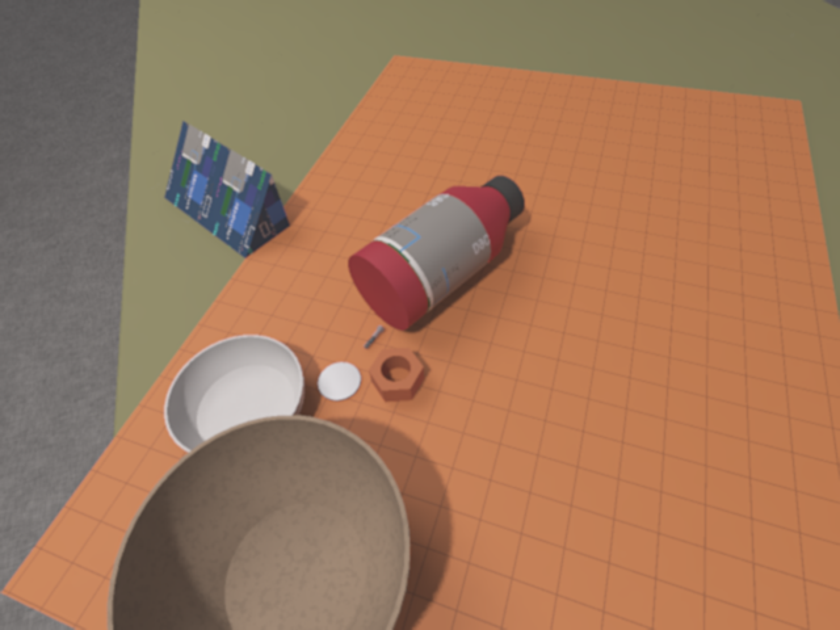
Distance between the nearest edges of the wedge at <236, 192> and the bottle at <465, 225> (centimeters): 8.5
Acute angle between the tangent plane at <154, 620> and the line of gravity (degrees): 20
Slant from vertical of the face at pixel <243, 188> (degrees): 42
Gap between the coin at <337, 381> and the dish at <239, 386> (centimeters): 1.0
